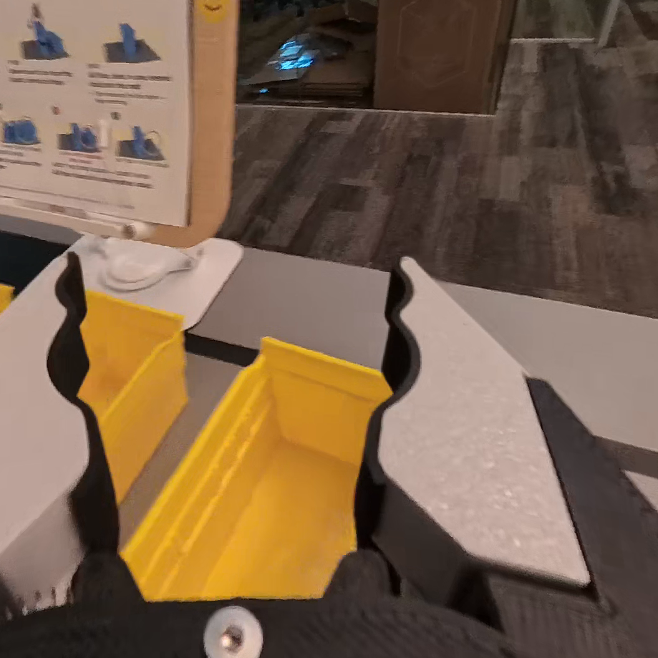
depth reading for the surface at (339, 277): 57.2 cm
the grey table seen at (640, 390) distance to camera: 47.4 cm
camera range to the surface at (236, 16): 33.1 cm
